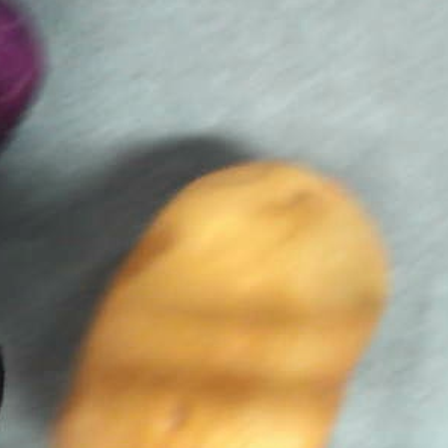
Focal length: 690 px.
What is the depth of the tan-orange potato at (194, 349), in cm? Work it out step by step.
Physical size: about 5.4 cm
Edge pixels: (102, 303), (335, 419)
Size in pixels = sqrt((335 - 102)^2 + (419 - 303)^2) = 260 px
Distance from the camera = focal length * physical size / size in pixels = 690 * 5.4 / 260 = 14.3 cm
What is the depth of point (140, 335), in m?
0.14
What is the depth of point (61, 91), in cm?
18.3
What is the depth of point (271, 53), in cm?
18.3
